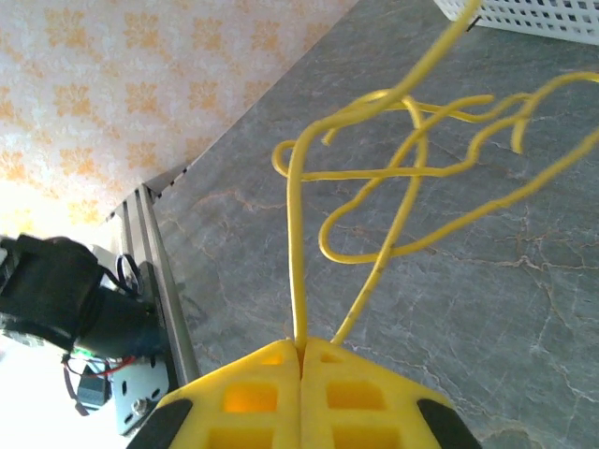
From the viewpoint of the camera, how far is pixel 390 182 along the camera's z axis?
1.039 feet

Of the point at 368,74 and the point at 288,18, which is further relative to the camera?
the point at 288,18

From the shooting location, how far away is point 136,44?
527 mm

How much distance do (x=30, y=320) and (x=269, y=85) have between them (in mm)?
501

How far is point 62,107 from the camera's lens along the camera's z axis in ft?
1.73

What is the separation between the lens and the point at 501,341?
20.7 centimetres

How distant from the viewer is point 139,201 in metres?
0.60

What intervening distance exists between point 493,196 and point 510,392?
0.13 metres

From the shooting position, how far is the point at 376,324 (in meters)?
0.25

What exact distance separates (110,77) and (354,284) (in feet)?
1.59

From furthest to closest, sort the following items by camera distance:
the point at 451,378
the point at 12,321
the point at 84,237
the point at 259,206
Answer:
the point at 84,237
the point at 259,206
the point at 12,321
the point at 451,378

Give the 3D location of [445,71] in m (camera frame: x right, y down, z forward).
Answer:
(0.139, -0.147, 0.355)

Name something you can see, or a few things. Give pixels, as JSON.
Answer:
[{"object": "yellow cable", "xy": [298, 235]}]

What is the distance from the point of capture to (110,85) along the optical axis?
1.771 feet

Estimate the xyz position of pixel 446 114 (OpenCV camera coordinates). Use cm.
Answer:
(12.2, -9.1, 31.0)

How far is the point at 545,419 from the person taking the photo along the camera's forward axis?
178mm

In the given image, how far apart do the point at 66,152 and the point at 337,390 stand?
2.066 ft

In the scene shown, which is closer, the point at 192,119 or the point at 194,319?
the point at 194,319
